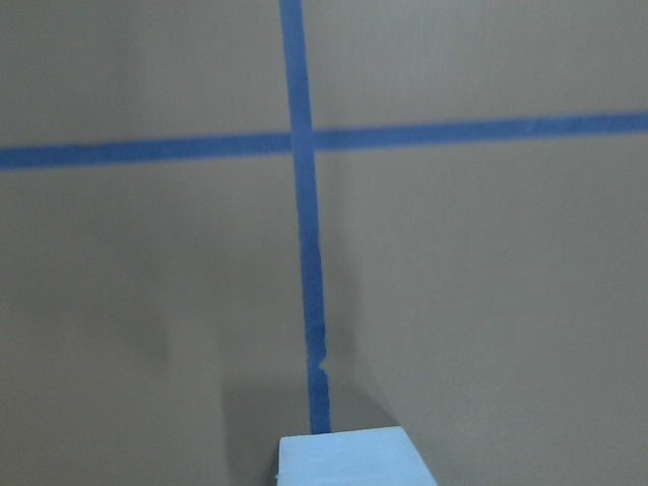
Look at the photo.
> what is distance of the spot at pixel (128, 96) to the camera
21.1 cm
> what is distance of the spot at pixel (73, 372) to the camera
21.4 cm
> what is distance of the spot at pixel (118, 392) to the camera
21.5 cm
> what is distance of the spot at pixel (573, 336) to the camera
22.9 cm
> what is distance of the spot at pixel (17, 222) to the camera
21.0 cm
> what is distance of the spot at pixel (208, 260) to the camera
21.6 cm
